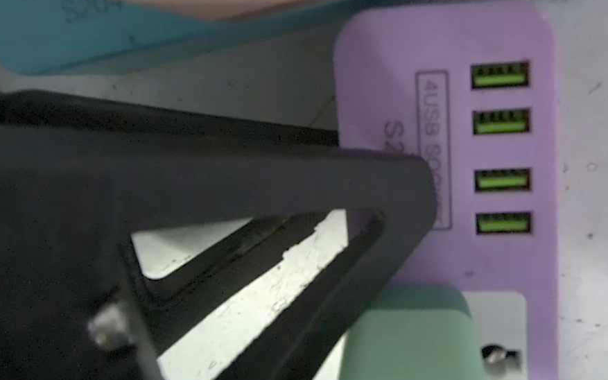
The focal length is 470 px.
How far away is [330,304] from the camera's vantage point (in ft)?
0.296

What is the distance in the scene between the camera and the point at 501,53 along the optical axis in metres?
0.094

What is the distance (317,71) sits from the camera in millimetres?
135

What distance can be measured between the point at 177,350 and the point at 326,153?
11.0cm

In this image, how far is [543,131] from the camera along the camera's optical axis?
3.74 inches

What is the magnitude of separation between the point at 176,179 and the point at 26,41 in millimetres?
77

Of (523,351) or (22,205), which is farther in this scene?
(523,351)

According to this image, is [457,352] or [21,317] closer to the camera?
[21,317]

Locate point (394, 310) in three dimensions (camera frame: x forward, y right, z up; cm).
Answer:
(10.0, 2.0, -2.4)

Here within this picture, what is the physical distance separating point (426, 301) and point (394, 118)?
39 mm

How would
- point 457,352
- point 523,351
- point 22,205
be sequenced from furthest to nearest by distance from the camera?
point 523,351, point 457,352, point 22,205

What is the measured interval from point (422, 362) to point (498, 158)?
0.147 ft

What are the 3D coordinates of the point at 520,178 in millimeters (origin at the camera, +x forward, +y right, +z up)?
(100, 50, 2)

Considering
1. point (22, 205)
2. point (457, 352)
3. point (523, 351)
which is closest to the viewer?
point (22, 205)

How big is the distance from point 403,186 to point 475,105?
0.081 feet

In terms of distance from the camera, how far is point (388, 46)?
104 mm

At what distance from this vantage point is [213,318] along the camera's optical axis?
165 mm

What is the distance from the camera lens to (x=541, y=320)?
10.4 centimetres

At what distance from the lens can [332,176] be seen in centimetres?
8.5

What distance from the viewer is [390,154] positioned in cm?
9.5

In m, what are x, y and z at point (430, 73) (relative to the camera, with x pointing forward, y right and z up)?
(0.101, 0.029, 0.025)

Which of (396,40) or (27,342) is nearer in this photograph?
(27,342)

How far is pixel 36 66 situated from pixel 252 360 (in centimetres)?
8.3
